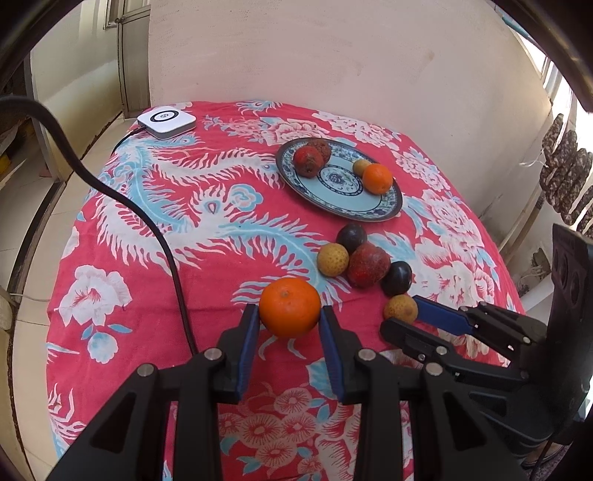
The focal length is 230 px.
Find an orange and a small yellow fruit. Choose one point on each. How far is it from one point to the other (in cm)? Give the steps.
Orange: pixel (289, 303), depth ≈ 11.1 cm
Small yellow fruit: pixel (332, 258), depth ≈ 15.5 cm
Difference across the image ≈ 3.7 cm
Depth difference = 15.5 - 11.1 = 4.4 cm
Total distance = sqrt(difference across the image^2 + depth difference^2) = sqrt(3.7^2 + 4.4^2) = 5.7 cm
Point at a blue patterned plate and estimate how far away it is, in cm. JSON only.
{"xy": [336, 189], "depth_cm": 22.9}
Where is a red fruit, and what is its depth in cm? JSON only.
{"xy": [369, 264], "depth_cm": 14.9}
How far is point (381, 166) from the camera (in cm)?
22.1
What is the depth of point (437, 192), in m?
0.303
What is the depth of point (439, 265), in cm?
20.3
